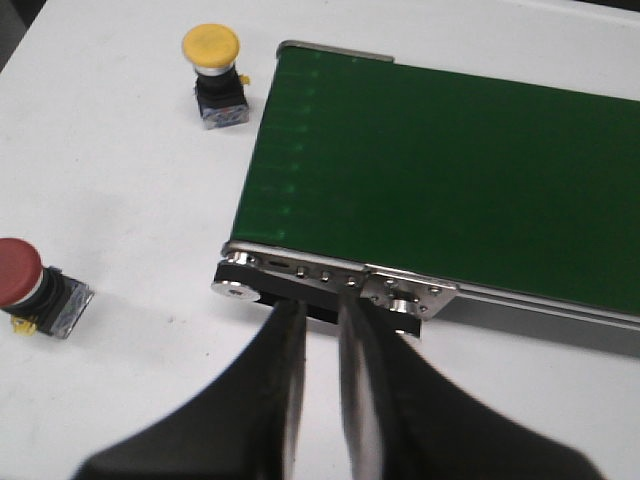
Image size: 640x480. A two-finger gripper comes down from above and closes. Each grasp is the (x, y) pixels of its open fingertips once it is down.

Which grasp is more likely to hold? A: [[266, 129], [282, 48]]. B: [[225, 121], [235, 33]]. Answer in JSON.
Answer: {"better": "B", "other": "misses"}

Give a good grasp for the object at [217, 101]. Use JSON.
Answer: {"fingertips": [[172, 71], [259, 73]]}

